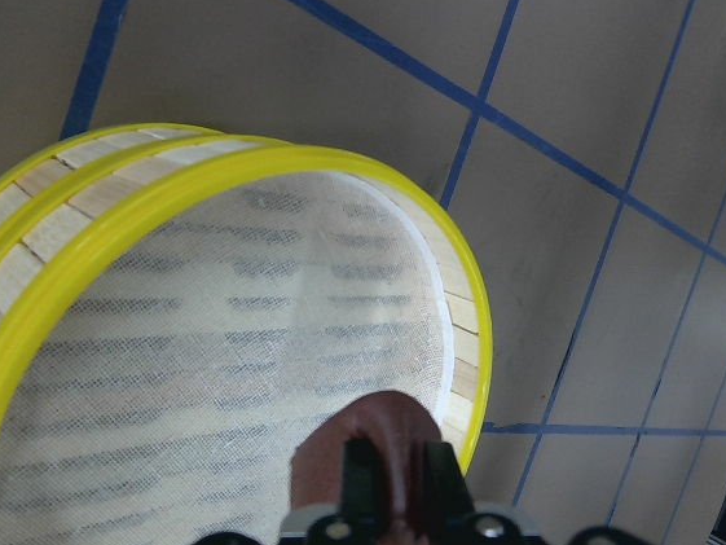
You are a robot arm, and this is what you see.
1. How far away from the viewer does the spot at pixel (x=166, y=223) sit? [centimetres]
20.4 centimetres
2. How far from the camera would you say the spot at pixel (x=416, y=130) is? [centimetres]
38.5 centimetres
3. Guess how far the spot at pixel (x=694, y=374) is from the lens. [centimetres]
80.8 centimetres
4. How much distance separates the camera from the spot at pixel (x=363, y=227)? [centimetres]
26.1 centimetres
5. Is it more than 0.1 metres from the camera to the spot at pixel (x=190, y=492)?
Yes
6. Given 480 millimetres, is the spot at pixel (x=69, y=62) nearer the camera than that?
Yes
